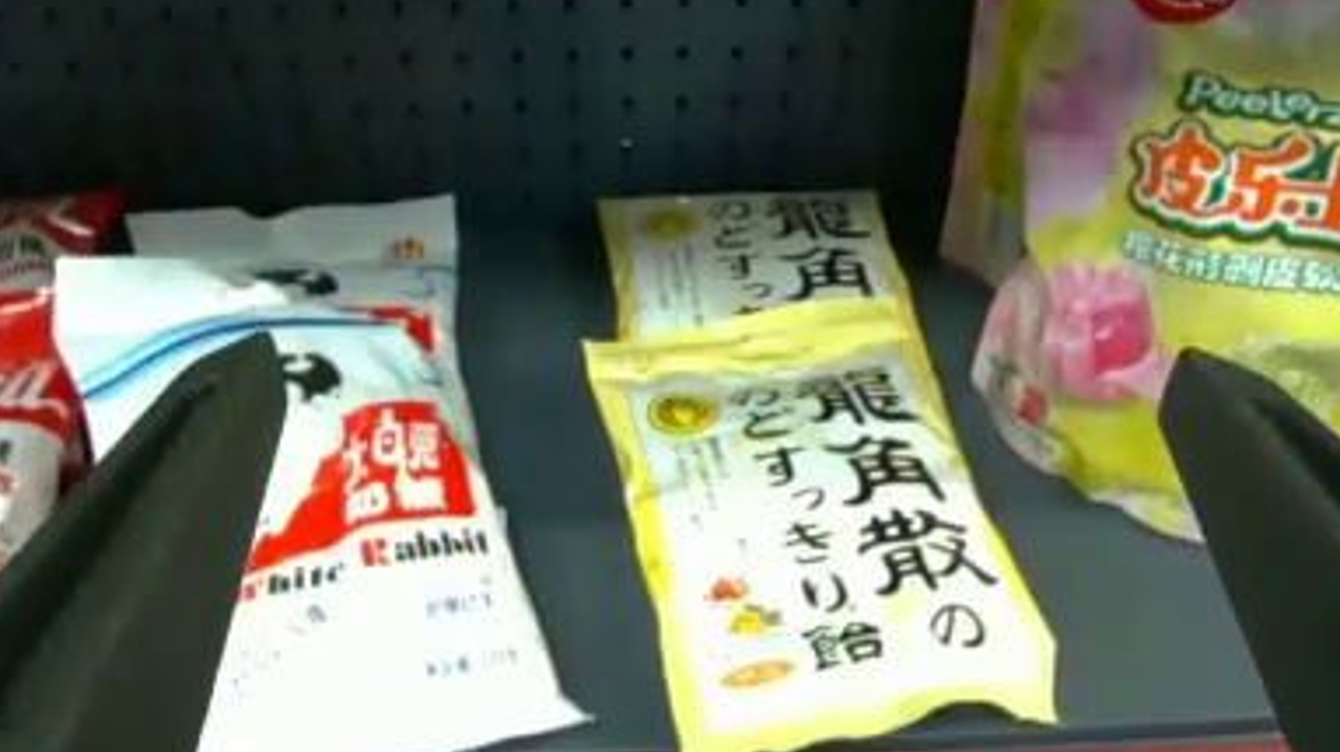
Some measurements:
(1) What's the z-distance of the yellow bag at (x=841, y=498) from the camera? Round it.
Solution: Maybe 37 cm.
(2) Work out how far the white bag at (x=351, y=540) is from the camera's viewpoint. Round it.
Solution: Somewhere near 33 cm.
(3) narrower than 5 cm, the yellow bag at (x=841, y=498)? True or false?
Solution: false
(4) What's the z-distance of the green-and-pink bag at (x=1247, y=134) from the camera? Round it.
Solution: That's 33 cm.
